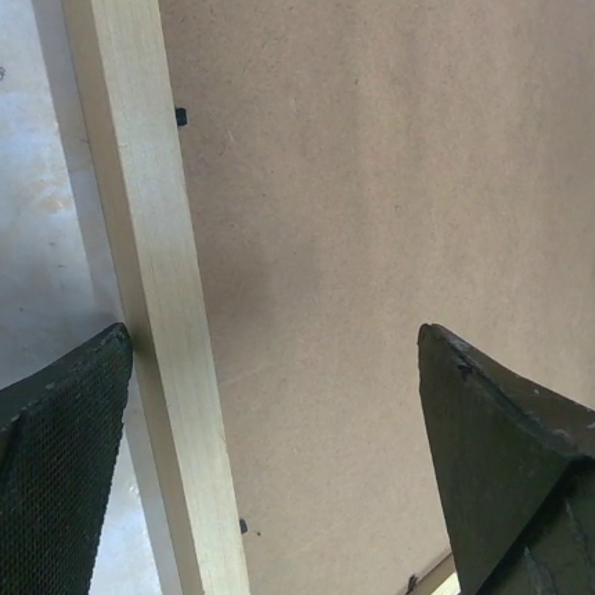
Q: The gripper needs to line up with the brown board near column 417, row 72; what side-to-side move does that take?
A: 4.6 cm to the right
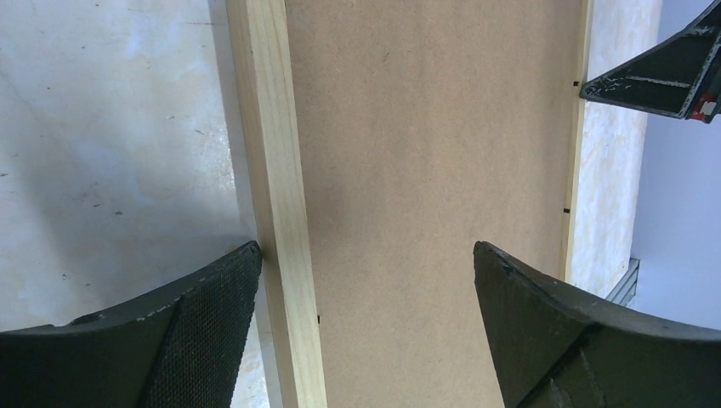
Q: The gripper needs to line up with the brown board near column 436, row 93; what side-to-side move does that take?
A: 3.9 cm to the right
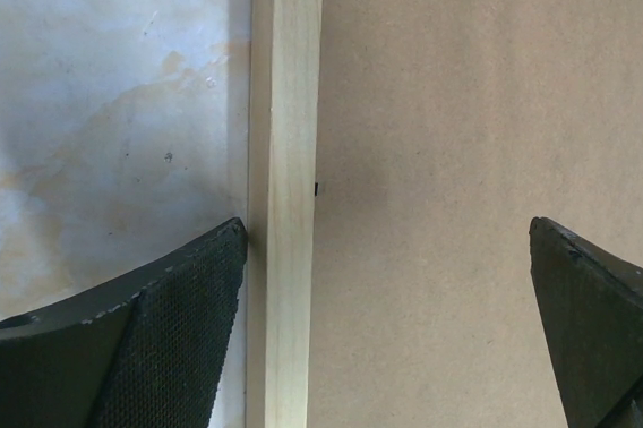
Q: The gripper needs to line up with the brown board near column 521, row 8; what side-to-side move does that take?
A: 5.6 cm to the right
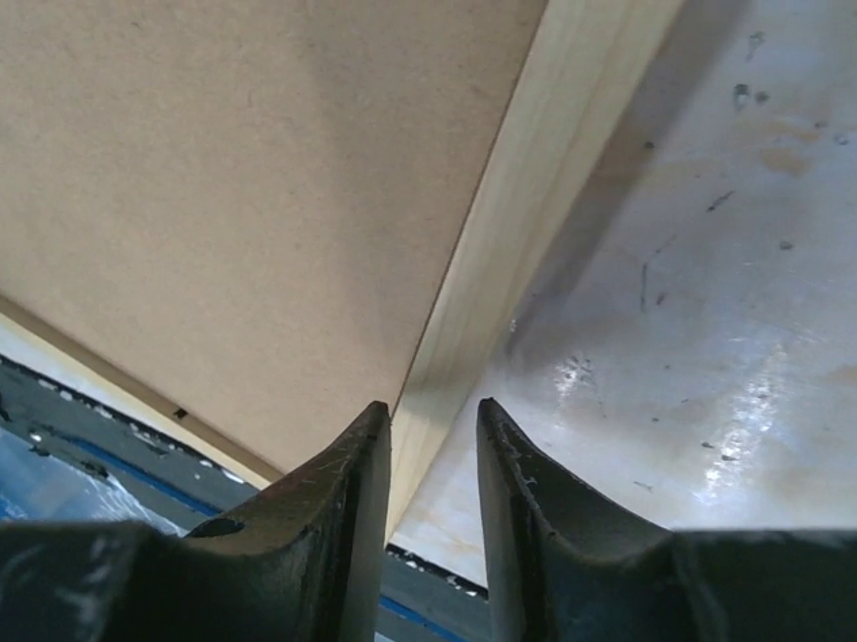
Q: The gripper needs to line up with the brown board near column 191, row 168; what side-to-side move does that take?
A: 6.1 cm to the left
